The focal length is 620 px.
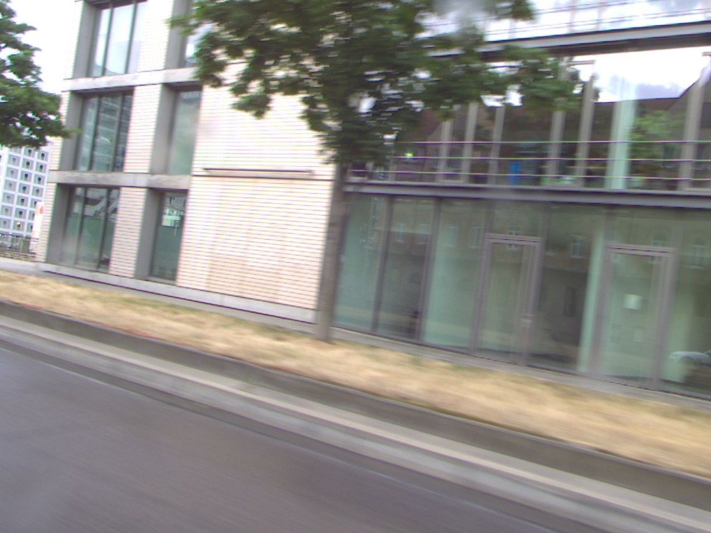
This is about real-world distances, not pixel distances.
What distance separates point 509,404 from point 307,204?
1276 cm

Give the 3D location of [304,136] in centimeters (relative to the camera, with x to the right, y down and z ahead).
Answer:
(-153, -376, 1884)

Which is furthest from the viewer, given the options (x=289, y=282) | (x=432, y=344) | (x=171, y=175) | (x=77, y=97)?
(x=77, y=97)

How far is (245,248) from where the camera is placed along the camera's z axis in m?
19.7

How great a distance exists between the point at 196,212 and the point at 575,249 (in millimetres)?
12534

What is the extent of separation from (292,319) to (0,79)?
1126 centimetres

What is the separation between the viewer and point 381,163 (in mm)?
11026

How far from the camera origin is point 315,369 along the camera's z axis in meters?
6.81

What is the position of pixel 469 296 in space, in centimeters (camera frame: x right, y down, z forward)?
(325, 82, 1743)

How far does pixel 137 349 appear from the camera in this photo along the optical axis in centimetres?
793

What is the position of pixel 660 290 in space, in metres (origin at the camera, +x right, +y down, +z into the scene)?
(6.72, 0.50, 13.25)

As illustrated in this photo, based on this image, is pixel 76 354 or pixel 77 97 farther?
pixel 77 97

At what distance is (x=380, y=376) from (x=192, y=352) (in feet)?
7.38

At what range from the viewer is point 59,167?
26.0m

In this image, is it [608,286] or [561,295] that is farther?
[561,295]

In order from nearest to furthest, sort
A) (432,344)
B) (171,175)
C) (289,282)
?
(432,344) → (289,282) → (171,175)

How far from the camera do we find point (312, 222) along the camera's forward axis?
18.3m

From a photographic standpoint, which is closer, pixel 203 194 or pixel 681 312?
pixel 681 312

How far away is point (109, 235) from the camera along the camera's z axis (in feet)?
77.4

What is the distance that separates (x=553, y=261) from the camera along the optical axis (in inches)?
749

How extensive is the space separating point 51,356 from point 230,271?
39.2ft

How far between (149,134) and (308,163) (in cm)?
761

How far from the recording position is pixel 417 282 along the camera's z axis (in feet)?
66.1
